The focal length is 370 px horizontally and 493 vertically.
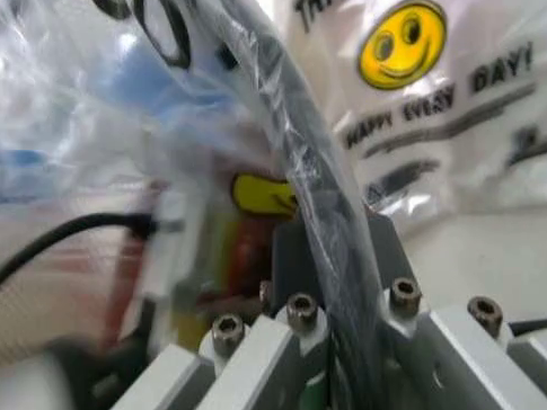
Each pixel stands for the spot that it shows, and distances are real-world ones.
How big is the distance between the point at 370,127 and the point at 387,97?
4.3cm

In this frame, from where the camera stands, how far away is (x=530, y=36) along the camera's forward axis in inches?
12.14

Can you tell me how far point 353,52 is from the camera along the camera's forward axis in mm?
429

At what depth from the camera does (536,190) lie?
36.4 centimetres

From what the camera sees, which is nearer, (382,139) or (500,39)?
(500,39)

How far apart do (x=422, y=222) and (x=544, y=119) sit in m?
0.168

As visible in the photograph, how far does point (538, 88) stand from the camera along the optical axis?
32.2 cm

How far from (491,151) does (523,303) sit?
0.593 feet

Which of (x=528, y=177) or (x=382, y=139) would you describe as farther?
(x=382, y=139)

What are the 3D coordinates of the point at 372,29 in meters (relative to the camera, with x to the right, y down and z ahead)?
(0.111, -0.147, 0.407)

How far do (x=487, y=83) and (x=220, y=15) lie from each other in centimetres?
32.8

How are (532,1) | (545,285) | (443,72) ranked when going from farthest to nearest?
(545,285), (443,72), (532,1)

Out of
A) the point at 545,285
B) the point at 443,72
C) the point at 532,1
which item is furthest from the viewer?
the point at 545,285

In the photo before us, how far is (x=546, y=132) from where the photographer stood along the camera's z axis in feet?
1.099

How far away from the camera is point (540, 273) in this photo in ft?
1.401

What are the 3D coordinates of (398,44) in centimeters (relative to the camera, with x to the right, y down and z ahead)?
(13.5, -13.0, 39.0)

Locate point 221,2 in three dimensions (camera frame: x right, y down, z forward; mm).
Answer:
(-15, -44, 106)

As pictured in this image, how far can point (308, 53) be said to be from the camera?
417 millimetres

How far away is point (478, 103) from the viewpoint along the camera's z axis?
35.6cm

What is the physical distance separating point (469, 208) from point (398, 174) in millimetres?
88

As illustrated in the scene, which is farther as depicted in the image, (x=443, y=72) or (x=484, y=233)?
(x=484, y=233)

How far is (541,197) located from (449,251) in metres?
0.128

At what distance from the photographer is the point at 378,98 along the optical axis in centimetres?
42.8
